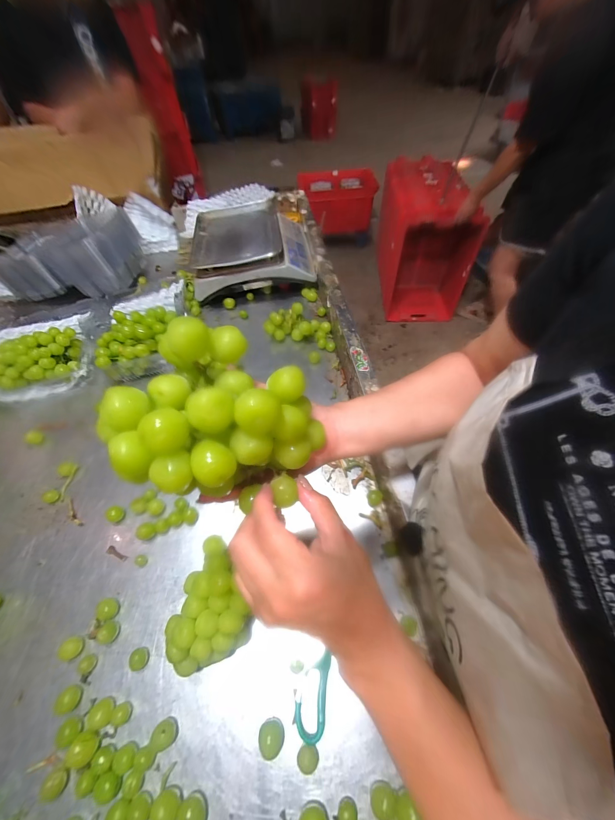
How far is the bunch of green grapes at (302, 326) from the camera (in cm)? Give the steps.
Edge pixels: (263, 324), (333, 338)
Real span ≈ 17.1 cm
Apparent span = sqrt((333 - 263)^2 + (338 - 324)^2) = 71 px
Focal length ≈ 290 px
Distance from the camera = focal length * real span / apparent span = 290 * 17.1 / 71 = 69.8 cm
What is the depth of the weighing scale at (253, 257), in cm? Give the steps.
Edge pixels: (189, 264), (310, 242)
Real span ≈ 34.9 cm
Apparent span = sqrt((310 - 189)^2 + (264 - 242)^2) = 123 px
Distance from the camera = focal length * real span / apparent span = 290 * 34.9 / 123 = 82.3 cm
